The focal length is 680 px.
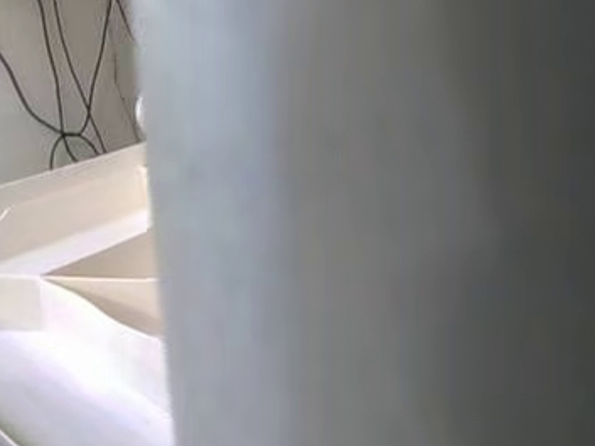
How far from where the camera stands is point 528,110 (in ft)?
0.251

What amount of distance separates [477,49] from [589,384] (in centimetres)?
4.5

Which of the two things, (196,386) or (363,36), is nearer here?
(363,36)

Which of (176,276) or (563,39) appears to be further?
(176,276)

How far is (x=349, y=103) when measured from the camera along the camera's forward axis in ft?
0.274

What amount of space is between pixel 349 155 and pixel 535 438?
0.045 m

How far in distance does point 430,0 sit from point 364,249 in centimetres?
3.3

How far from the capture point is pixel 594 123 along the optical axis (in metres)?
0.075

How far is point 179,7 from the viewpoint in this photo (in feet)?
0.244

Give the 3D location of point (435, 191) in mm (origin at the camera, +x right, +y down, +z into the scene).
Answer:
(17, -4, 84)

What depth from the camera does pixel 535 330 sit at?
86mm

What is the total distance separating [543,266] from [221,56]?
47mm

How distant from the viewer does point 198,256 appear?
10.3 centimetres

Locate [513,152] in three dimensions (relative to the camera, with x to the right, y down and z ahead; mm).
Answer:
(26, -8, 79)

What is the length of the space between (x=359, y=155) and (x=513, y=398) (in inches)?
1.49

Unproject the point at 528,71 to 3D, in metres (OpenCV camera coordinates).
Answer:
(0.026, -0.017, 0.075)

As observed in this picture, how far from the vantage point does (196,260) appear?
4.09 inches

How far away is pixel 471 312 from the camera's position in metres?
0.088

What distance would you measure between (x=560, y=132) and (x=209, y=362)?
0.064m

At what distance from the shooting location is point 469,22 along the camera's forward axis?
2.95 inches

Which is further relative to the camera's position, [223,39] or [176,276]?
[176,276]
